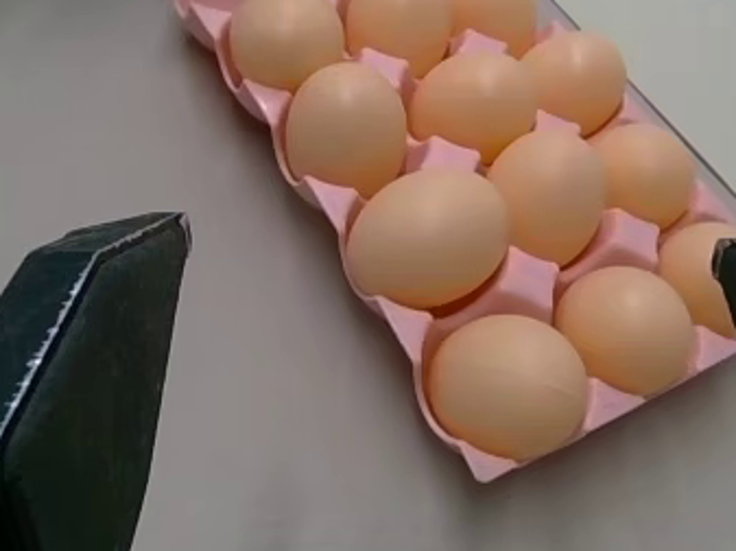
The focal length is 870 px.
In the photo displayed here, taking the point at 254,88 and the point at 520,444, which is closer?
the point at 520,444

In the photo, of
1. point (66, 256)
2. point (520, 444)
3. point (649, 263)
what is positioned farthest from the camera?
point (649, 263)

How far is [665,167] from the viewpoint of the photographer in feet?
0.931

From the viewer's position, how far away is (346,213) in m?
0.260

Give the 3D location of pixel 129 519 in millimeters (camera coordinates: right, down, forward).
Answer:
(-22, 23, 83)

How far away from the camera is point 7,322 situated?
0.224ft

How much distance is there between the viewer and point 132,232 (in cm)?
8.7

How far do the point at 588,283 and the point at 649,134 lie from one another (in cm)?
6.8

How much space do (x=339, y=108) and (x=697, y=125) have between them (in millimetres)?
193

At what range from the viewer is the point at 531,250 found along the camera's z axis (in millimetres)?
268

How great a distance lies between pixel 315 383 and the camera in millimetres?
262

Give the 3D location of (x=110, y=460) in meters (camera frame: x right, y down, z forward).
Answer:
(-0.022, 0.016, 0.076)

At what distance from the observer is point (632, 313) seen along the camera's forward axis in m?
0.248

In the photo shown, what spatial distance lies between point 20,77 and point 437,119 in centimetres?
15.2

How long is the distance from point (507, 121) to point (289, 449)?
0.414 ft

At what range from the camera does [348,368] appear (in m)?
0.268

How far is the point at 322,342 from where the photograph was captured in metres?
0.272

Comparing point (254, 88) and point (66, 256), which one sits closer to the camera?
point (66, 256)

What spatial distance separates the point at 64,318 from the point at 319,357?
20.1cm

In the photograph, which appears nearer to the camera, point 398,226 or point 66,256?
point 66,256

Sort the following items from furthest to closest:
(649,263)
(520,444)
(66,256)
(649,263)
(520,444)
(66,256)

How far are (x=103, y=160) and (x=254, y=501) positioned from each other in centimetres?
13.1

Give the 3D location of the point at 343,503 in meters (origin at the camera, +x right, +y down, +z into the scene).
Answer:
(-0.006, 0.061, 0.240)
